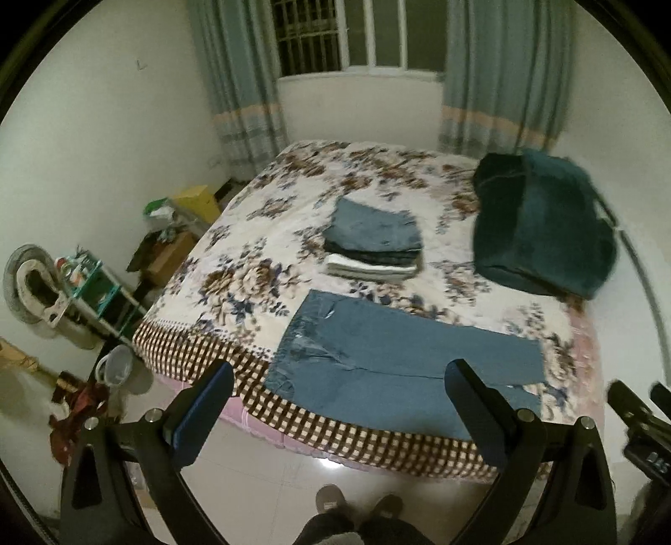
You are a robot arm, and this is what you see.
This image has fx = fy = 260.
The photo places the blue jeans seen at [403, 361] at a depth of 65.6 centimetres.
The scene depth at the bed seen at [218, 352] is 71.7 centimetres.
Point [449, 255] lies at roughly 89.0 centimetres from the camera.
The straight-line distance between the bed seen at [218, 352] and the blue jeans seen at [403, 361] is 55.0 centimetres.
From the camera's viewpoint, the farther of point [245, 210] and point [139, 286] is point [139, 286].
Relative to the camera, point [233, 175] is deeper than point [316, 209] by 116.4 centimetres.
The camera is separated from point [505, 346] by 64.7 centimetres.
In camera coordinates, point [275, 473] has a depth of 84.0 centimetres.
